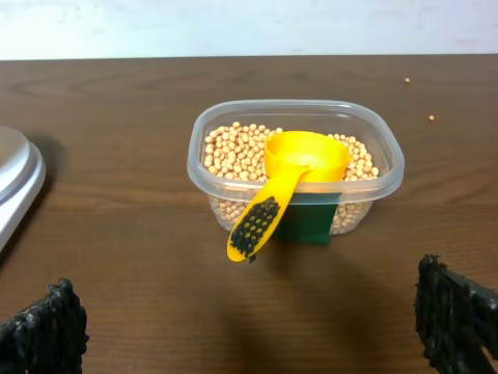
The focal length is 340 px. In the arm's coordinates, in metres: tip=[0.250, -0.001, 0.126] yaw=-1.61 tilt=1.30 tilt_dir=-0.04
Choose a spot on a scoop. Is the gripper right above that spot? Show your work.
Scoop: pixel (287, 182)
Going straight down, the gripper lands: below the picture
Gap right in the picture ≈ 0.032 m
Gap up in the picture ≈ 0.118 m
Picture right, in the arm's axes = (cos(yaw), sin(yaw)) = (cos(-1.61), sin(-1.61)) = (-0.039, -0.999)
Picture up, in the arm's axes = (-sin(yaw), cos(yaw)) = (0.999, -0.039)
Move = gap right × picture right + gap up × picture up = 0.032 × (-0.039, -0.999) + 0.118 × (0.999, -0.039) = (0.117, -0.037) m
Target = tip + move = (0.250, -0.001) + (0.117, -0.037) = (0.367, -0.038) m
Length of the move = √(0.117² + (-0.037)²) = 0.123 m
Lined up (within 0.02 m)? 0.123 ≥ 0.02, so no
